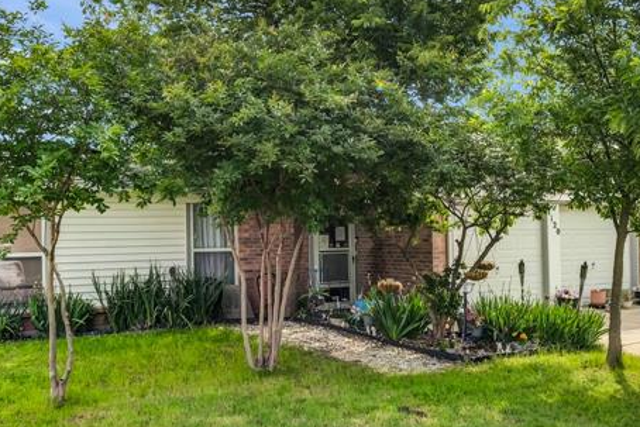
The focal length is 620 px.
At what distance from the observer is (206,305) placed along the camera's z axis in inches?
447

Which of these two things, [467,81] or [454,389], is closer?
[454,389]

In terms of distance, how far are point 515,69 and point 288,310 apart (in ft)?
23.3

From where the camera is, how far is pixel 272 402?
6.24m

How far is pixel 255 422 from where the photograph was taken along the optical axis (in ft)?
18.3

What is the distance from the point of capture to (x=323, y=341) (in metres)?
9.76

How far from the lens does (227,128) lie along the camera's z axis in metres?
6.12

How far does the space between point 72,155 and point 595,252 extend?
1241 cm

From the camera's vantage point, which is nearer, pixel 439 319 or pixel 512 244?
pixel 439 319

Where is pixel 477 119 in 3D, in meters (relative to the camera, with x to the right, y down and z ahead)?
(1.94, -1.14, 7.68)

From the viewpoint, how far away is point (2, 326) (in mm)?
9908

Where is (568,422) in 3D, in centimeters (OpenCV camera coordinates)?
(225, 189, 547)

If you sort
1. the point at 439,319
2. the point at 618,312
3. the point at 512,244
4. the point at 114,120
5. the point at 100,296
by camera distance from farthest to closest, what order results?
1. the point at 512,244
2. the point at 100,296
3. the point at 439,319
4. the point at 618,312
5. the point at 114,120

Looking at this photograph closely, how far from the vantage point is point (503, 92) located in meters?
6.67

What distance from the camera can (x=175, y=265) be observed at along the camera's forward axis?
11.9 metres

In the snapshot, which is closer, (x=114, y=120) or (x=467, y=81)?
(x=114, y=120)

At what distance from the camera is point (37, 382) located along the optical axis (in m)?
7.05

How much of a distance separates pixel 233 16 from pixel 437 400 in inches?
451

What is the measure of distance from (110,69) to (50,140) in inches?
42.5

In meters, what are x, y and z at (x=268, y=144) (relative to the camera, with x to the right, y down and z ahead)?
(-0.48, -0.64, 5.91)

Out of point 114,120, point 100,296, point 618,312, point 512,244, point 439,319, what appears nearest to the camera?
point 114,120

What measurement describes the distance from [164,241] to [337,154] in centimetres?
642

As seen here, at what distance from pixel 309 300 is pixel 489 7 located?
21.7 ft
